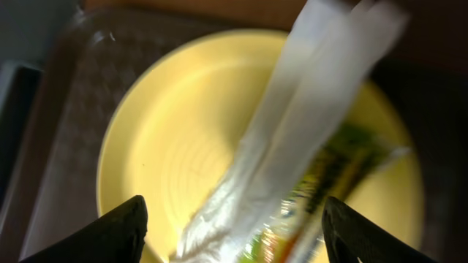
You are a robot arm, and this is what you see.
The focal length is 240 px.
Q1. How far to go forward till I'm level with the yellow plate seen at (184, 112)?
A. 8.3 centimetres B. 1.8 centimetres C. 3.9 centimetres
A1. A

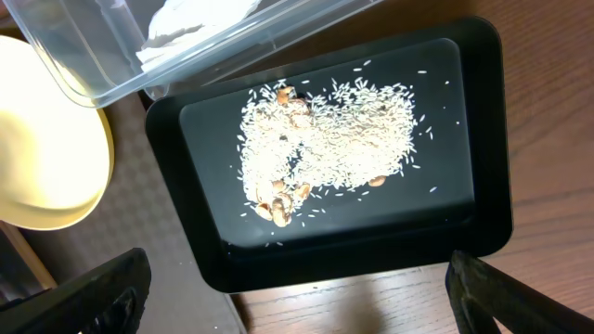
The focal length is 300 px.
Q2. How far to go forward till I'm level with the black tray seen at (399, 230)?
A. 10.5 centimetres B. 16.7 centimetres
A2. B

